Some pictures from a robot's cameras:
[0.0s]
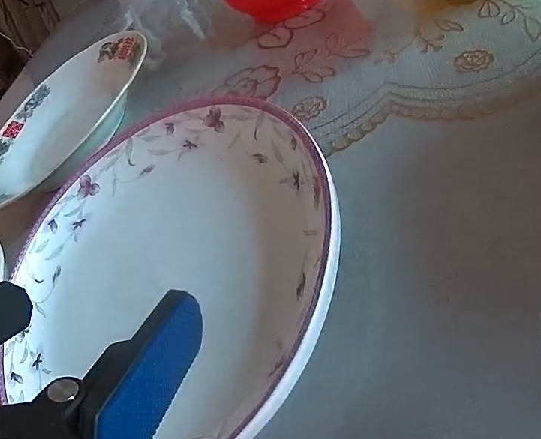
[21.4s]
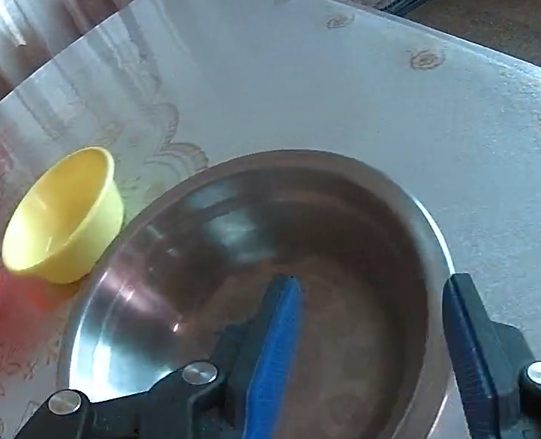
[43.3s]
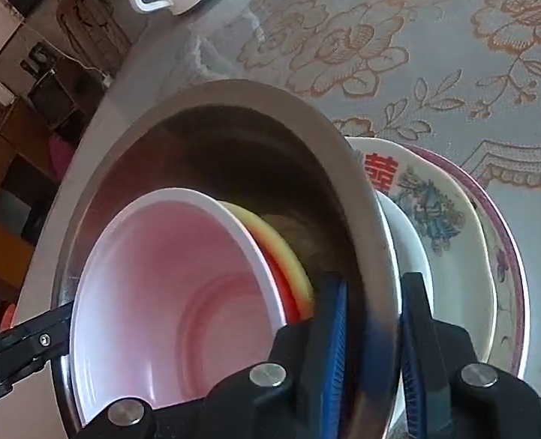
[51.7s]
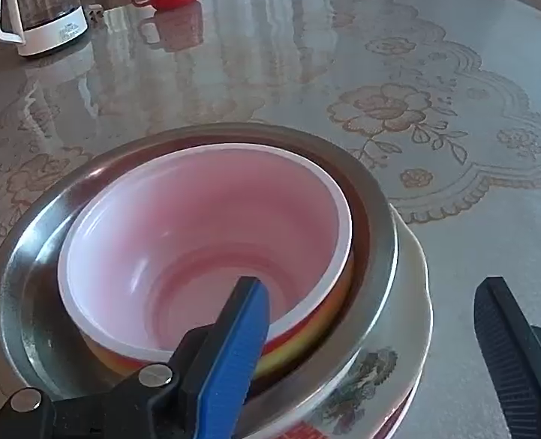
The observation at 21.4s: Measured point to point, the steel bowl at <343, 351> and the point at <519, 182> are 12.7 cm apart.
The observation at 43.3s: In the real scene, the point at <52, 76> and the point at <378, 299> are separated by 282.7 cm, point to point.
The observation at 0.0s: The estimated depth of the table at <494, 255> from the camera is 15.5 cm.
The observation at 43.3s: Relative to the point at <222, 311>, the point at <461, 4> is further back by 11.3 cm.
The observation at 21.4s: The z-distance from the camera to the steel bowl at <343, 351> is 19.8 cm.
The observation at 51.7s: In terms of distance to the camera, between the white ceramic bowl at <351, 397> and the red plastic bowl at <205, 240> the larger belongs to the red plastic bowl.
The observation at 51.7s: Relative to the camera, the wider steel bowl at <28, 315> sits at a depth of 18.1 cm.
